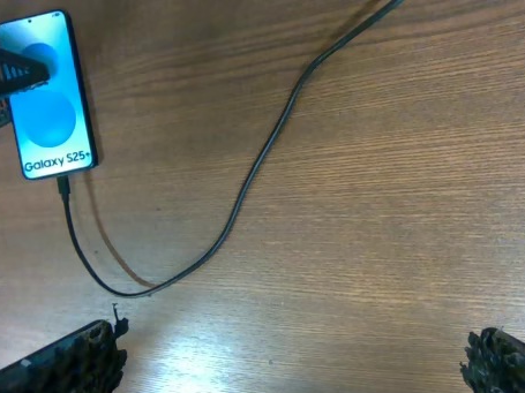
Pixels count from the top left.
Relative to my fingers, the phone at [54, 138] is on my left.
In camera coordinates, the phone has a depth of 0.376 m.
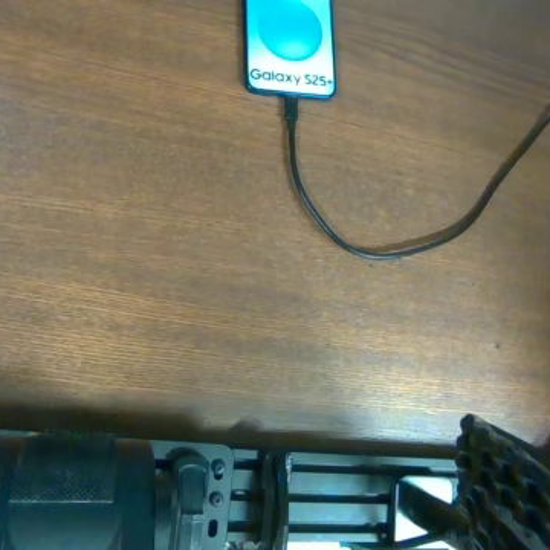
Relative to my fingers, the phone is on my right.
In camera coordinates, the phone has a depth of 0.395 m.
